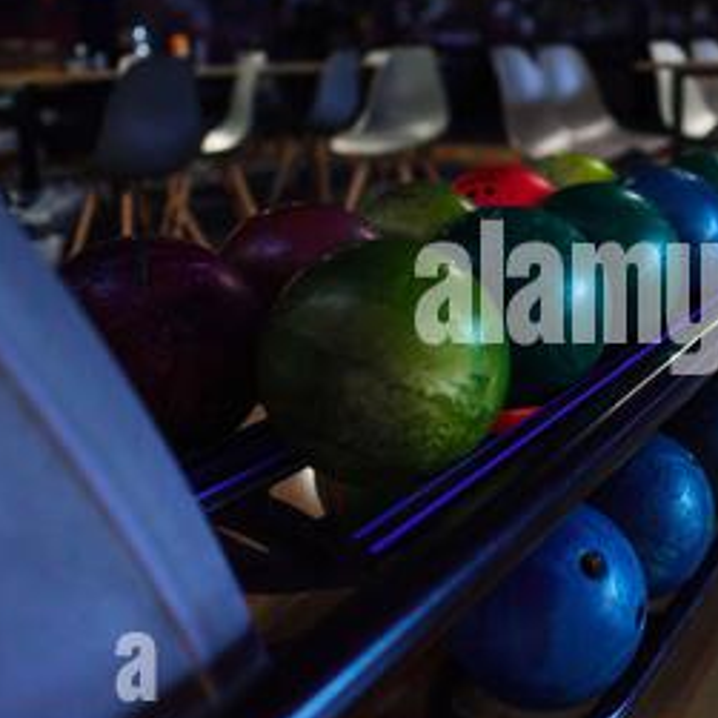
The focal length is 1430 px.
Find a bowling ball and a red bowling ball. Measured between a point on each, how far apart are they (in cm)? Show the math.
Bowling ball: at (379, 367), depth ≈ 127.4 cm
Red bowling ball: at (175, 330), depth ≈ 133.9 cm
Offset in the image plane ≈ 20.2 cm
Depth offset = 133.9 − 127.4 = 6.5 cm
Straight-line distance = √(offset in the image plane² + depth offset²) = √(20.2² + 6.5²) = 21.2 cm
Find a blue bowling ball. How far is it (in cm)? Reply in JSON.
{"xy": [559, 619], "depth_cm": 154.0}
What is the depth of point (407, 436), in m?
1.29
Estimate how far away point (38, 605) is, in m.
0.99
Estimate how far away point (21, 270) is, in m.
0.96
